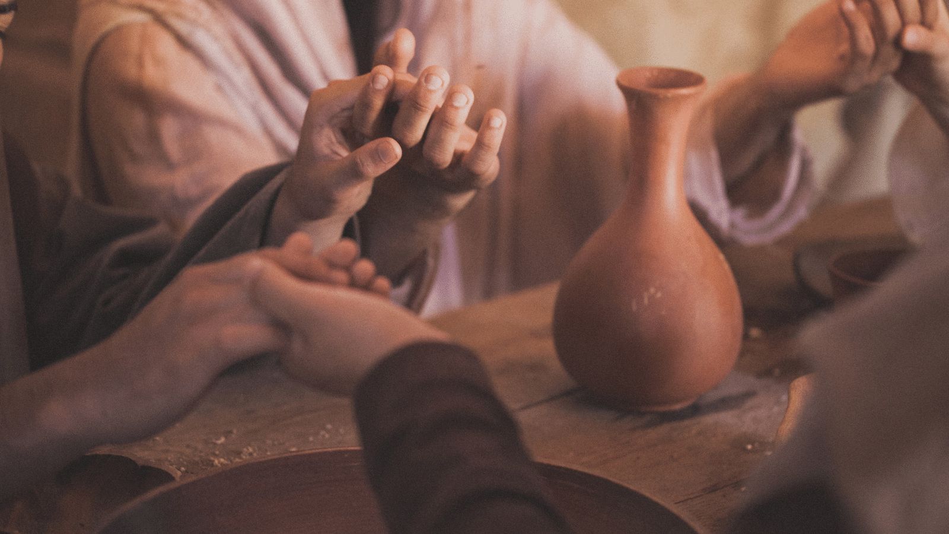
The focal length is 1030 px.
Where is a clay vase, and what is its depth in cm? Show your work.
Location: (650, 272)
Edges: (642, 409), (662, 69)
Span in pixels = sqrt((662 - 642)**2 + (409 - 69)**2) = 341 px
True span ~ 25.3 cm
Distance = focal length * true span / span in pixels = 1030 * 25.3 / 341 = 76.4 cm
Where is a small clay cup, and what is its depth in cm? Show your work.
Location: (860, 270)
Edges: (830, 285), (906, 249)
Span in pixels = sqrt((906 - 830)**2 + (285 - 249)**2) = 84 px
True span ~ 7.3 cm
Distance = focal length * true span / span in pixels = 1030 * 7.3 / 84 = 89.5 cm
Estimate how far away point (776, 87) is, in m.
1.081
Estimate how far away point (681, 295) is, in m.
0.757
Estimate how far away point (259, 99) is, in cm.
107.3
